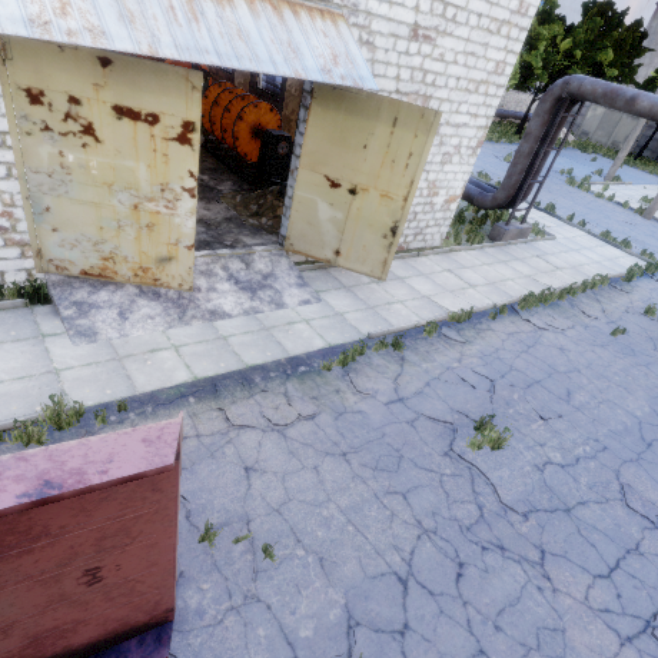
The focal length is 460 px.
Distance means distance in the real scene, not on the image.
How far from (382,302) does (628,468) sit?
626cm

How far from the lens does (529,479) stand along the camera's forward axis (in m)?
7.68

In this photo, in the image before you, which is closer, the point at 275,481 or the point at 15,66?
the point at 275,481

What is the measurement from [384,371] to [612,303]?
10.1 metres

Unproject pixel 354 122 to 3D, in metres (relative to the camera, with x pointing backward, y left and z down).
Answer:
(-10.26, -0.50, -4.32)

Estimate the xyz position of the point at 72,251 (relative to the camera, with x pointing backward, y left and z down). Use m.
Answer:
(-8.63, 4.85, -1.43)

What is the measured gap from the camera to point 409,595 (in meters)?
5.47

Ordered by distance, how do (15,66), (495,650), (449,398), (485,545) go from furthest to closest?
(449,398) > (15,66) > (485,545) > (495,650)

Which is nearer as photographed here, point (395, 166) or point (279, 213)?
point (395, 166)

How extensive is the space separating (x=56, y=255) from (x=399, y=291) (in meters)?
8.06

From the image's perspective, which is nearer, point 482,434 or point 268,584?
point 268,584

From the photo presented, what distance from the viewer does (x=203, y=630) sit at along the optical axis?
180 inches

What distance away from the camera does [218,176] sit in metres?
15.7

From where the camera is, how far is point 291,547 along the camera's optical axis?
565 centimetres

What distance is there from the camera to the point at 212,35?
7.43 m

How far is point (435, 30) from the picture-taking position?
11278mm

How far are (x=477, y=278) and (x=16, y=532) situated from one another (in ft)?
44.9

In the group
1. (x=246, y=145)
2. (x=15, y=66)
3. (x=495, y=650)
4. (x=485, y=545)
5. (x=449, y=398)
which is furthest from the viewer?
(x=246, y=145)

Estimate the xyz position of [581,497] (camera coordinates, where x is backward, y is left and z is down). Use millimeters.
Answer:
(-7635, -4245, 2860)

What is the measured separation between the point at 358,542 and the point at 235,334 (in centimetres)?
489

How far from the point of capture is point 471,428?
833 cm

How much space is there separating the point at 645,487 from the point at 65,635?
9219mm

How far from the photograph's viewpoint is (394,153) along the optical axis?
1037cm
